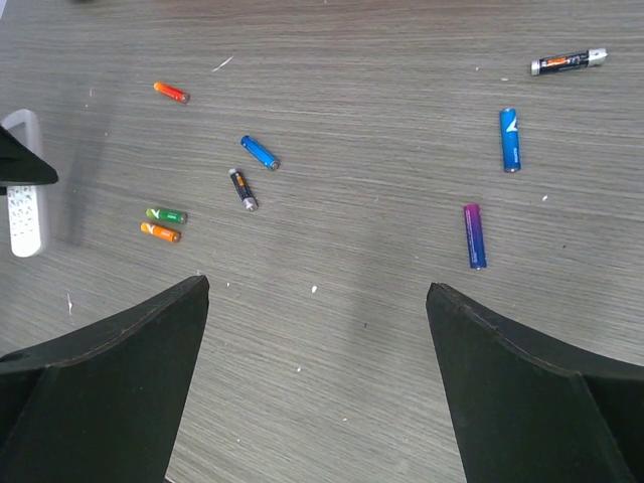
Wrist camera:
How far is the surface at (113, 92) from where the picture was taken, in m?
0.433 m
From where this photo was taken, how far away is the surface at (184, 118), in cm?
38.5 cm
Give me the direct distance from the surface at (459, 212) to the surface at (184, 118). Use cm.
27.5 cm
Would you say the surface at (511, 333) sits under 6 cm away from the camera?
No
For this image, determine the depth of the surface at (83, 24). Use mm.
475 mm
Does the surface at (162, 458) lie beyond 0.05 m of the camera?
Yes
